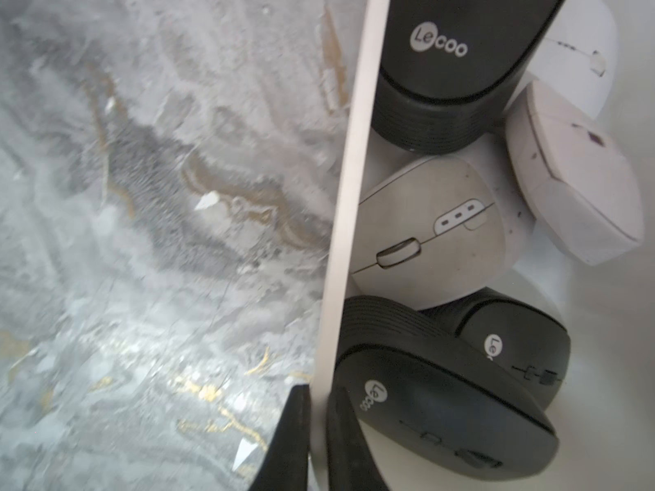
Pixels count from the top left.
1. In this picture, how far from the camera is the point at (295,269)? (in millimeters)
150 mm
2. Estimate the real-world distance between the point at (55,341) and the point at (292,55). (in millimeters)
183 mm
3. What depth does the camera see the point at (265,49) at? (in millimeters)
139 mm
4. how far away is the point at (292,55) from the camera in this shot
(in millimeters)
141 mm
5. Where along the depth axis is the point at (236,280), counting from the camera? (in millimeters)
146 mm
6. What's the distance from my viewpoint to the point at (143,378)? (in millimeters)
143 mm
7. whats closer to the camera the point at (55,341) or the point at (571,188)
the point at (571,188)
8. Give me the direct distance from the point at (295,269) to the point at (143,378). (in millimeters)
96 mm
